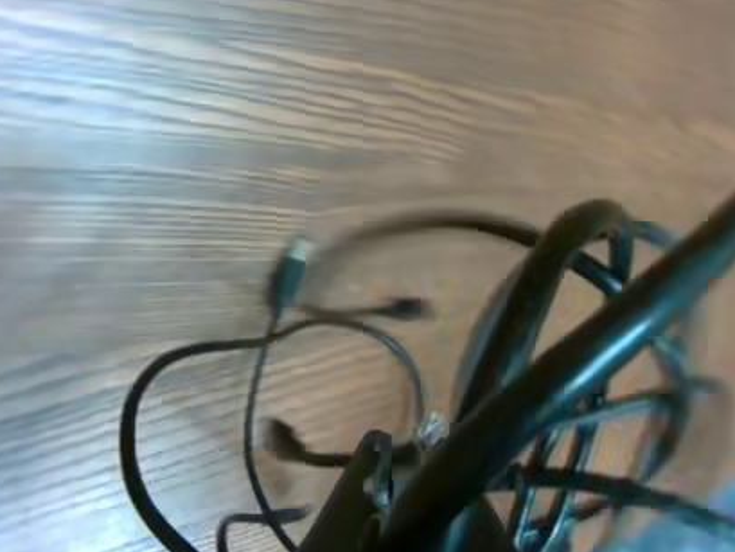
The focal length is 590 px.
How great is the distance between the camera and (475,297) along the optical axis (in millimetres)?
435

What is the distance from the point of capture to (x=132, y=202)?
1.014 feet

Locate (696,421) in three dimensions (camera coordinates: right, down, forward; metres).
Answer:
(0.370, 0.165, 0.629)

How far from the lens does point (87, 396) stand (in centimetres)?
31.3

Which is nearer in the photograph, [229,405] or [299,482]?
[229,405]

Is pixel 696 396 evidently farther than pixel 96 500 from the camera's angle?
Yes

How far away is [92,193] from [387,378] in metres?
0.215

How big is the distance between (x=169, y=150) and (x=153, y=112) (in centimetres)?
2.0

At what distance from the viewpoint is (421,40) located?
1.241 ft

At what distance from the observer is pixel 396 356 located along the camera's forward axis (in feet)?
1.335

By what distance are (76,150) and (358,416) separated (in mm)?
231

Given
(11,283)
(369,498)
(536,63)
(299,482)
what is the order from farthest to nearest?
(536,63) > (299,482) > (11,283) > (369,498)

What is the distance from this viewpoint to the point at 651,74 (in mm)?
504

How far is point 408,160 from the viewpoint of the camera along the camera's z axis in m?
0.388

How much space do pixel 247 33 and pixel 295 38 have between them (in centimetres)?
2.9

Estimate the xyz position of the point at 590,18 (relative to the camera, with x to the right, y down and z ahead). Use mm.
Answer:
(181, -209, 453)

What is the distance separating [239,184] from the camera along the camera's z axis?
33.5 cm

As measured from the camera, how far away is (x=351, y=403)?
0.394m

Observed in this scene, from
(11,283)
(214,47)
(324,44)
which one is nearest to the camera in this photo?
(11,283)

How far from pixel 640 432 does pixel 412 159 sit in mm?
388

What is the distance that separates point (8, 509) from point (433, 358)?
0.850 feet

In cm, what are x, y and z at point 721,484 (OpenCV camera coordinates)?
(43.3, 25.6, 68.0)
